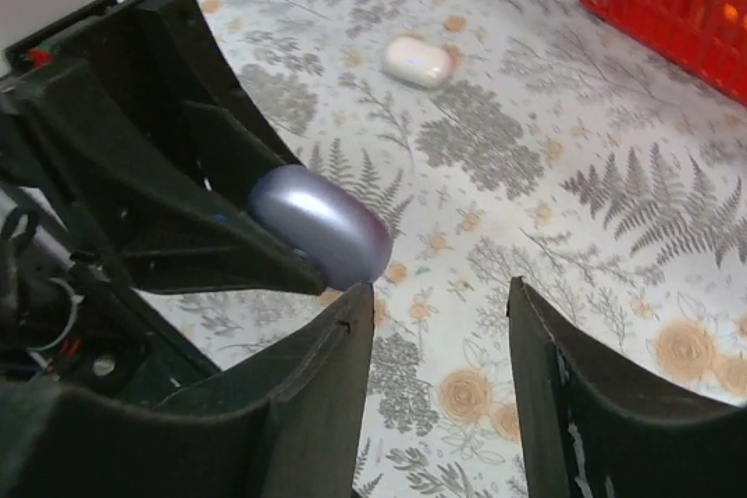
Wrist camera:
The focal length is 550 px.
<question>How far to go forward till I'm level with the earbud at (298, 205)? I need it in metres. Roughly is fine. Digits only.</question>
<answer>0.06</answer>
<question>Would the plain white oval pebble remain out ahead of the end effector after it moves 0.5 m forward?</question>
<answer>No.</answer>
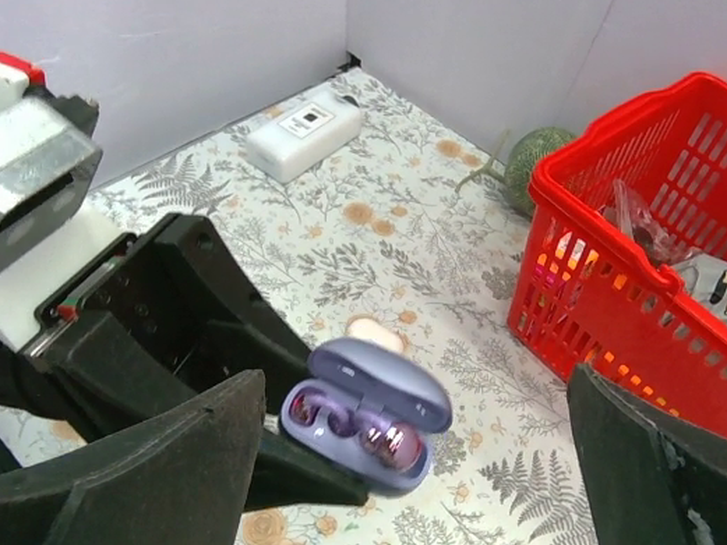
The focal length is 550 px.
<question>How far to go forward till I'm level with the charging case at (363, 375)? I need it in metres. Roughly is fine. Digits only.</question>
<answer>0.04</answer>
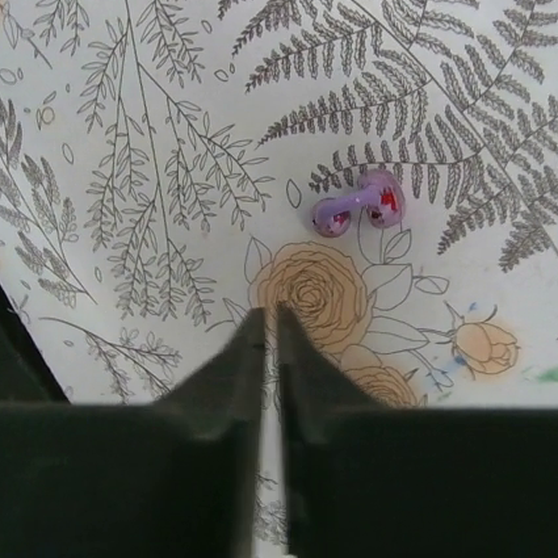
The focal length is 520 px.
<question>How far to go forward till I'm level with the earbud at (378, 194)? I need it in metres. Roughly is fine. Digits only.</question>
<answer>0.04</answer>
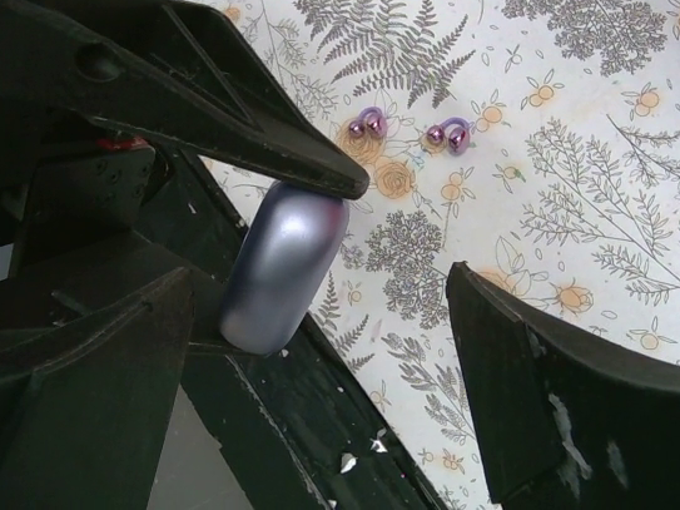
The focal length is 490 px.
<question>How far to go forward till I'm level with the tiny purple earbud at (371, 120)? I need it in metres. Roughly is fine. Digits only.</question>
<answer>0.20</answer>
